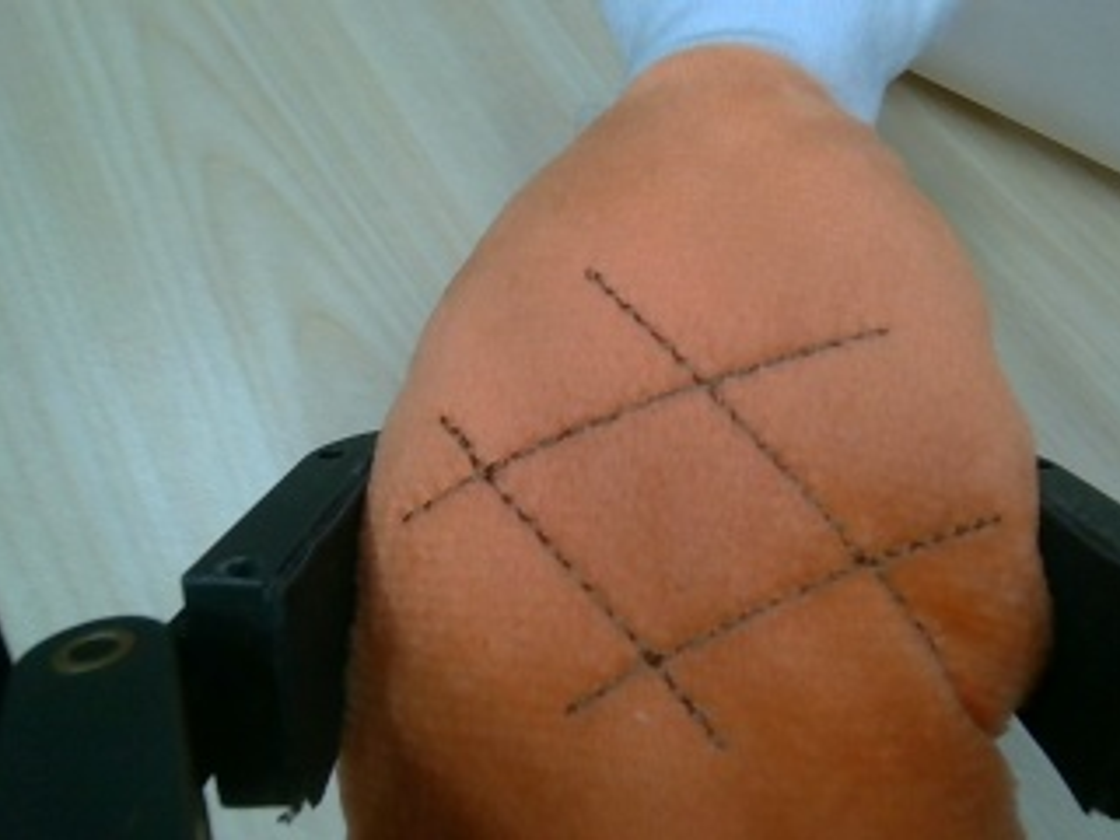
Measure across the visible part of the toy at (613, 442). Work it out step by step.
Real size ≈ 6.4 cm
Endpoints: (379, 442), (1030, 442)
Size in the image = 1030 - 379 = 651 px
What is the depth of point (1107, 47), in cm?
12.2
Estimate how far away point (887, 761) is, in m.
0.063
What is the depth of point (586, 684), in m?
0.064
